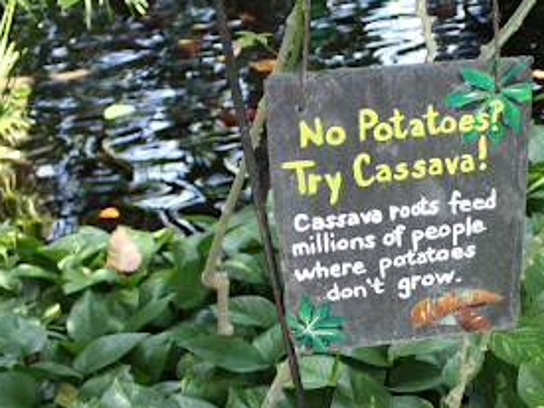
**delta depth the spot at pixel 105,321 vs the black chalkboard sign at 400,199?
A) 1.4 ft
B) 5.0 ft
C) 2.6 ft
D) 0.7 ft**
C

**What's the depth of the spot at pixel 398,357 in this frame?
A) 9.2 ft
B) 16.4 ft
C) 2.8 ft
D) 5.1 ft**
A

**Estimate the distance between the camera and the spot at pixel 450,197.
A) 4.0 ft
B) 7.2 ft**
B

